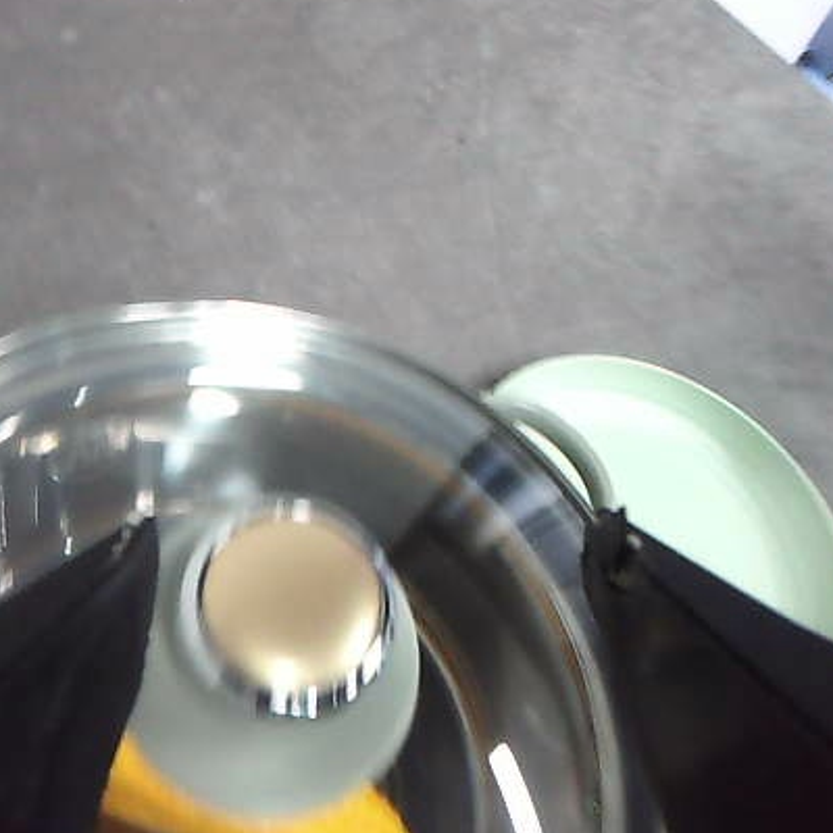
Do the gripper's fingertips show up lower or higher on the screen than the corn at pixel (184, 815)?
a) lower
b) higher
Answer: b
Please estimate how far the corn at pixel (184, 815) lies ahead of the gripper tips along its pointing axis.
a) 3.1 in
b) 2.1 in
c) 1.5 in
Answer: c
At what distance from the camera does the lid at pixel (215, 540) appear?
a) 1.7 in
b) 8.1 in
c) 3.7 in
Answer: b
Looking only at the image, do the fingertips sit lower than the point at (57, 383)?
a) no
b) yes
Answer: b
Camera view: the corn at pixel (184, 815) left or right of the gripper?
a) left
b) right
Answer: a
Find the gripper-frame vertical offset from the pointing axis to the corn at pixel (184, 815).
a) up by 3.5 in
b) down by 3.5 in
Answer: b
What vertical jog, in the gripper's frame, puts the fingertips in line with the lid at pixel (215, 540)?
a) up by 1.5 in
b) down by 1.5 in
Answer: b
